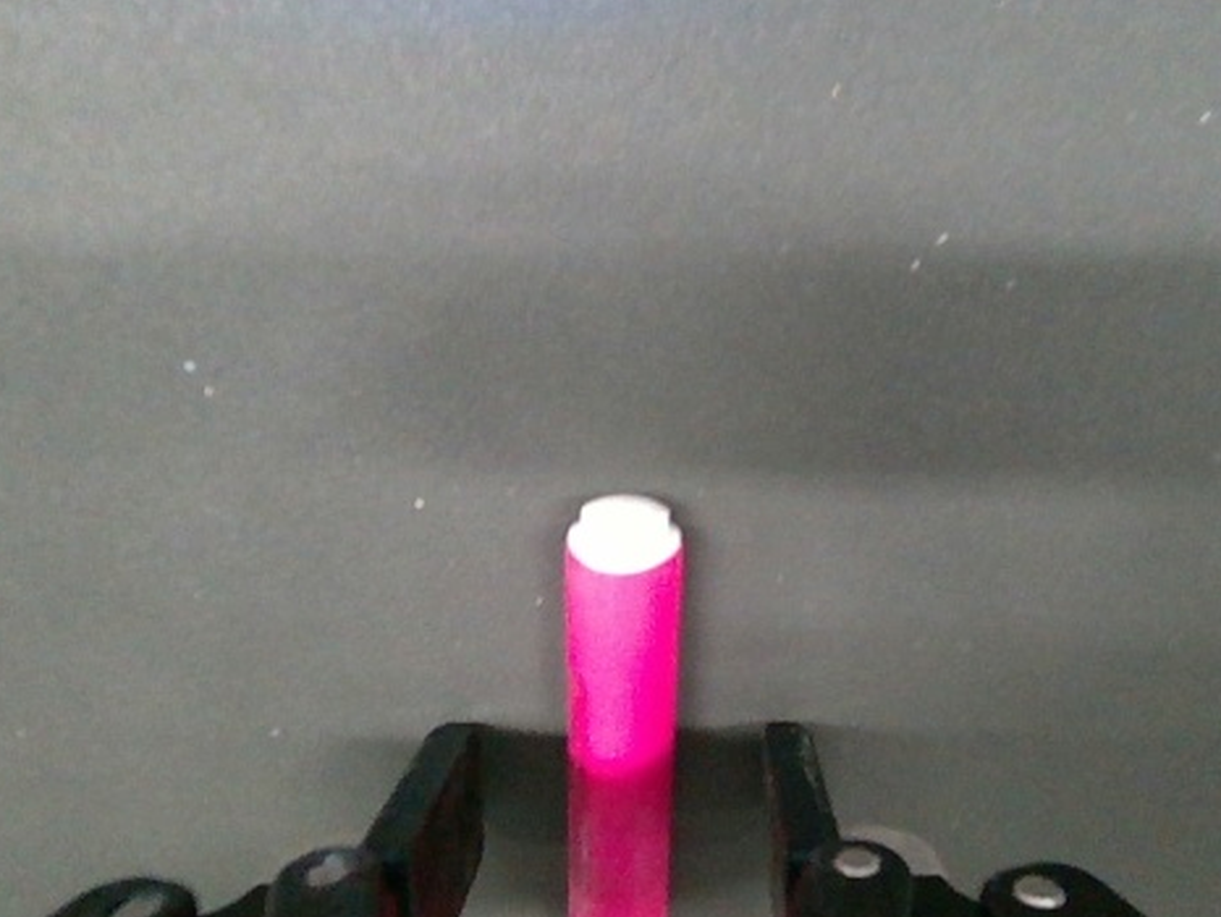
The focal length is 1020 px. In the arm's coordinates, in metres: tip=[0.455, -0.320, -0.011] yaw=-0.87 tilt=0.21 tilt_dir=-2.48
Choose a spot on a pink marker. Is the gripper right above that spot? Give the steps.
Pink marker: pixel (619, 672)
Where the gripper would land: (620, 827)
Error right in the picture ≈ 0.002 m
Error up in the picture ≈ 0.035 m
Picture right, in the arm's axes = (cos(yaw), sin(yaw)) = (cos(-0.87), sin(-0.87)) = (0.645, -0.764)
Picture up, in the arm's axes = (-sin(yaw), cos(yaw)) = (0.764, 0.645)
Move = error right × picture right + error up × picture up = 0.002 × (0.645, -0.764) + 0.035 × (0.764, 0.645) = (0.028, 0.021) m
Target = tip + move = (0.455, -0.320) + (0.028, 0.021) = (0.483, -0.299) m
Length of the move = √(0.028² + 0.021²) = 0.035 m
Lined up (within 0.02 m)? 0.035 ≥ 0.02, so no
